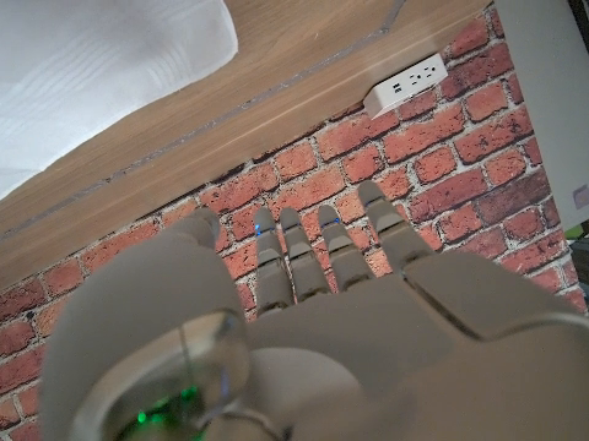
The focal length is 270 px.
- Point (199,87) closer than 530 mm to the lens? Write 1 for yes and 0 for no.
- 1
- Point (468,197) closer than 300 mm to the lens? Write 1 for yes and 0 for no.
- 0
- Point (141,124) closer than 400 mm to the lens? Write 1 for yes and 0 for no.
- 1
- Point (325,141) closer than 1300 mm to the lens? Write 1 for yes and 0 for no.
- 1
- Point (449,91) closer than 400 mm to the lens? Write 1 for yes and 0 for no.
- 0
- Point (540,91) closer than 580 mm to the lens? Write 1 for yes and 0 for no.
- 0
